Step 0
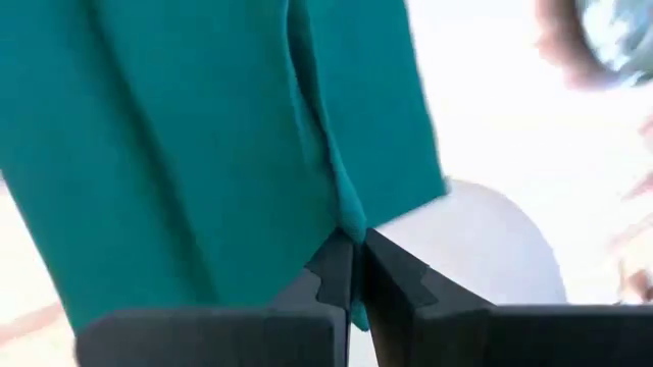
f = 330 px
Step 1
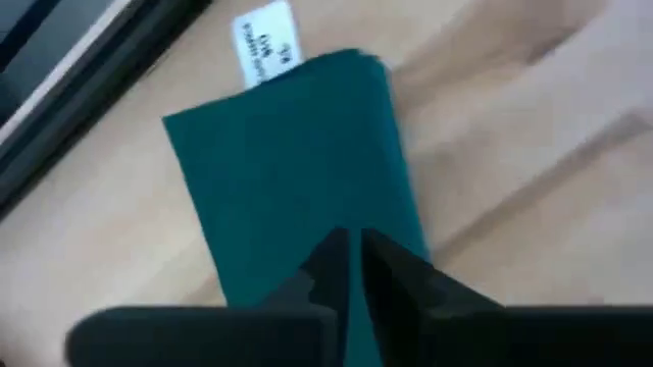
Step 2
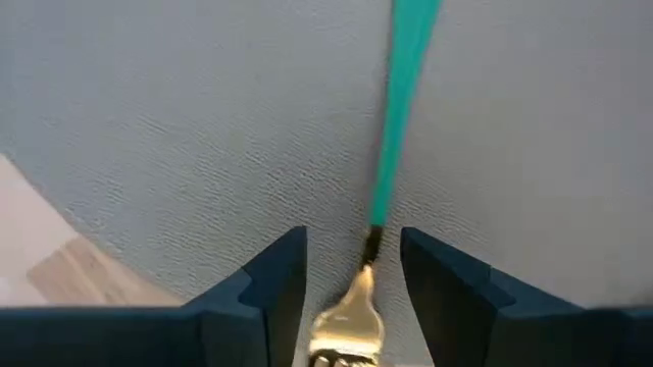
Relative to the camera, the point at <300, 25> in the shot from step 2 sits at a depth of 11.7 centimetres.
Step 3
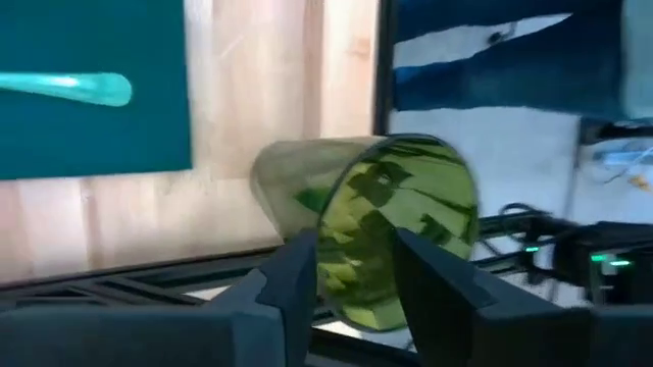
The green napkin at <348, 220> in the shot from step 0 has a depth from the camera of 10.2 centimetres.
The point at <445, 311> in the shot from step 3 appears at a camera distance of 7.0 centimetres.
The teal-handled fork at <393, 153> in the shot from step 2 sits 12.0 centimetres from the camera.
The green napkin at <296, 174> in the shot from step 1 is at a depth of 17.1 centimetres.
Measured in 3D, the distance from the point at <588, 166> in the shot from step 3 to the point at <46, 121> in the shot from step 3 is 182.9 centimetres.
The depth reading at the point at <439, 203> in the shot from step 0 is 28.4 centimetres.
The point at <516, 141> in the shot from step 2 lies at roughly 12.2 centimetres from the camera.
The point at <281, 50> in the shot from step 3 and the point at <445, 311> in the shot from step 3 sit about 23.8 centimetres from each other.
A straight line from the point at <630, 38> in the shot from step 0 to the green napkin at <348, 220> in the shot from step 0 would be 46.6 centimetres long.
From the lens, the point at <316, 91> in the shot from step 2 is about 11.8 centimetres away.
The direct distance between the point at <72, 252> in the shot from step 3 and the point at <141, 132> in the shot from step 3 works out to 9.4 centimetres.
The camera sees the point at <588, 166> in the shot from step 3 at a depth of 145.4 centimetres.
